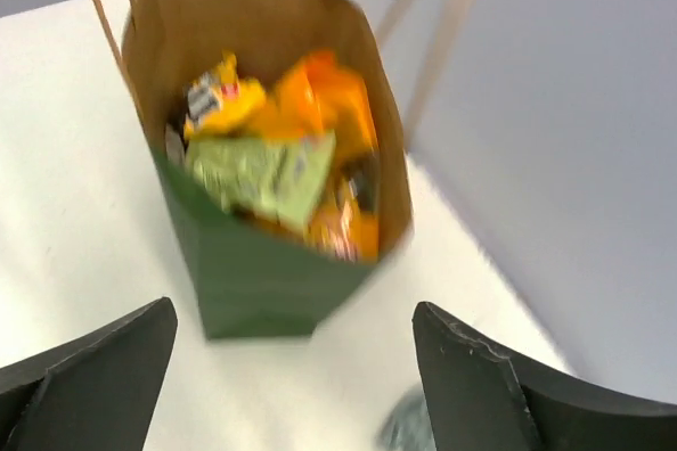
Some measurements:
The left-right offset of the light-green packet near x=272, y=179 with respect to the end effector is 2 cm to the left.
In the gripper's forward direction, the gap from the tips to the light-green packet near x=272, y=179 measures 14 cm.
